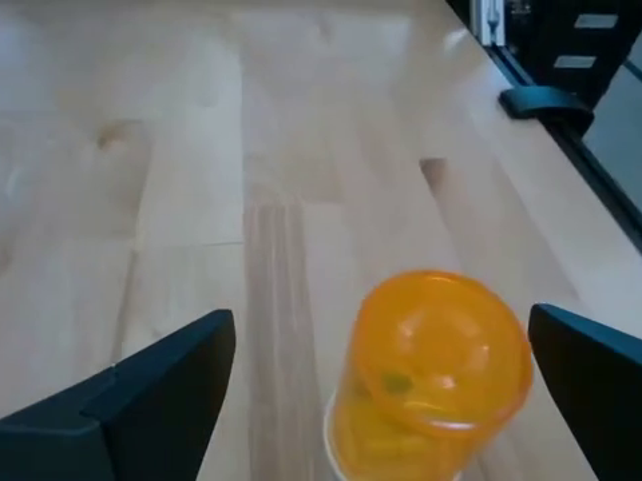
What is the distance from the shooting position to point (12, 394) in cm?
14.2

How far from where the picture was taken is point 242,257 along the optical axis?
18.2 cm

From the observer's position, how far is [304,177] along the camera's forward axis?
0.218m

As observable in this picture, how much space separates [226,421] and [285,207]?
3.86 inches

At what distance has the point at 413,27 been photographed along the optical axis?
1.126 ft

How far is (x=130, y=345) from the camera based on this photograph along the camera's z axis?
0.154 meters

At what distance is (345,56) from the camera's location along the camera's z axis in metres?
0.304

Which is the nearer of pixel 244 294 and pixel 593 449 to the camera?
pixel 593 449

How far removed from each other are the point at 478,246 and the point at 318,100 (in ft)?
0.441

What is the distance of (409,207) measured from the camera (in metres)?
0.206

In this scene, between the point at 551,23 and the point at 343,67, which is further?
the point at 551,23

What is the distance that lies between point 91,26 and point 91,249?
216 millimetres

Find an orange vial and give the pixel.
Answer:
[436, 368]

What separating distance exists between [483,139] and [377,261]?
0.115 metres

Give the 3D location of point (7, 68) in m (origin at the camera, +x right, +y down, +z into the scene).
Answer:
(-0.190, -0.105, 0.270)

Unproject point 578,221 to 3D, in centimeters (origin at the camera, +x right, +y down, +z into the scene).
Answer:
(12.6, -1.0, 20.5)

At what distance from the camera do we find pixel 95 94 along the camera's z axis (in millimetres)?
257

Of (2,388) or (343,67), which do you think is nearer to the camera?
(2,388)
